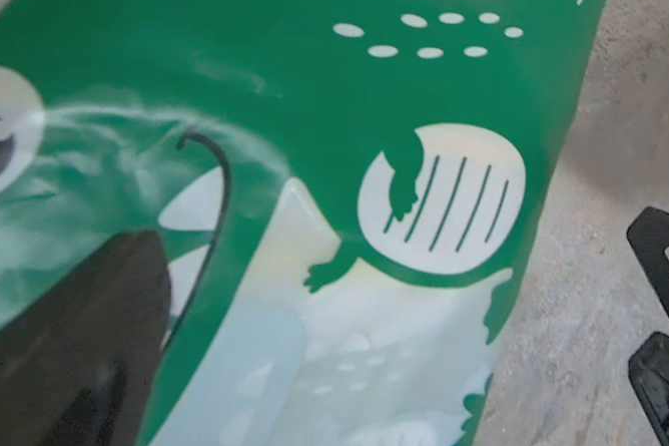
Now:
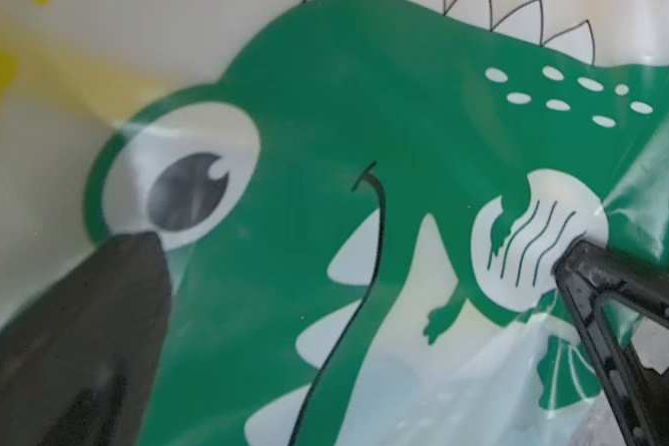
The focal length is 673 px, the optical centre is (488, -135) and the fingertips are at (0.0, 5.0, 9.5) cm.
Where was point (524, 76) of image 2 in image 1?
[382, 28]
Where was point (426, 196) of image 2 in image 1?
[282, 156]
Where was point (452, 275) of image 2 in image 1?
[332, 232]
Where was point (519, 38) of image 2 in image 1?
out of view
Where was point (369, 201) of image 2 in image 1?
[203, 160]
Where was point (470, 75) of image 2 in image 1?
[312, 32]
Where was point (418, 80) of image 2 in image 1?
[236, 37]
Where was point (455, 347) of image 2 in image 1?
[350, 299]
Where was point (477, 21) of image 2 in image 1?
out of view
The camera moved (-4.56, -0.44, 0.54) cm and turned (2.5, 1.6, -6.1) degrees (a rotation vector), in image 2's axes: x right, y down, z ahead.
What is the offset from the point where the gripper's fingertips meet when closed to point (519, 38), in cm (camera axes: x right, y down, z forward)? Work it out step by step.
Match in image 1: out of view, so can't triangulate
Depth by eye ≈ 18.0 cm
Right of the camera ≈ 0.8 cm
Down from the camera ≈ 4.3 cm
Offset = (right, down, depth) − fingertips = (0.8, 4.3, 18.0) − (0.0, 5.0, 9.5) = (0.8, -0.7, 8.5) cm
Would the fingertips close on that exact spot? no
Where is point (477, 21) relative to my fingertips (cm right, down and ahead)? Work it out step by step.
Match in image 1: out of view, so can't triangulate
Depth by eye ≈ 17.0 cm
Right of the camera ≈ -0.3 cm
Down from the camera ≈ 3.7 cm
Offset = (right, down, depth) − fingertips = (-0.3, 3.7, 17.0) − (0.0, 5.0, 9.5) = (-0.3, -1.3, 7.5) cm
Would the fingertips close on that exact spot? no
